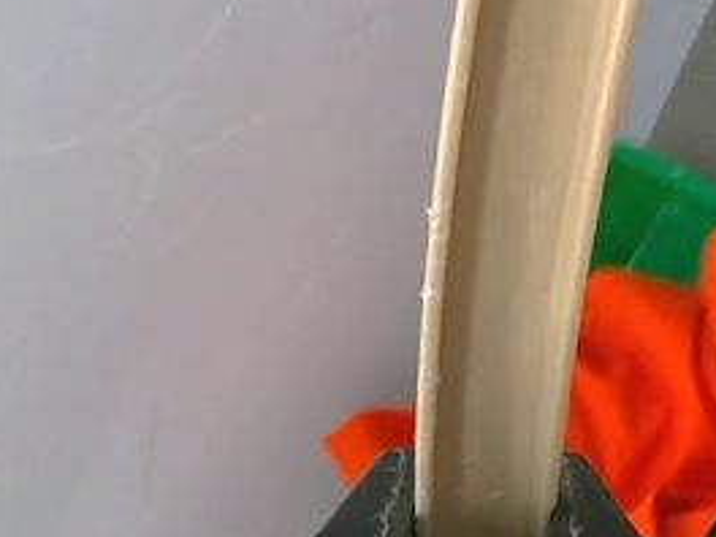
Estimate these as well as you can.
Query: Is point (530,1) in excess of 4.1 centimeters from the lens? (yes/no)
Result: yes
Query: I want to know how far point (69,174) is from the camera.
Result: around 63.0 centimeters
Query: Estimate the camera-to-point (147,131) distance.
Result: around 64.1 centimeters
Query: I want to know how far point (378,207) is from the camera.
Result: around 71.4 centimeters
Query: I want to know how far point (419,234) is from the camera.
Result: around 73.1 centimeters
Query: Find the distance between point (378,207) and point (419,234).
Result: around 3.7 centimeters
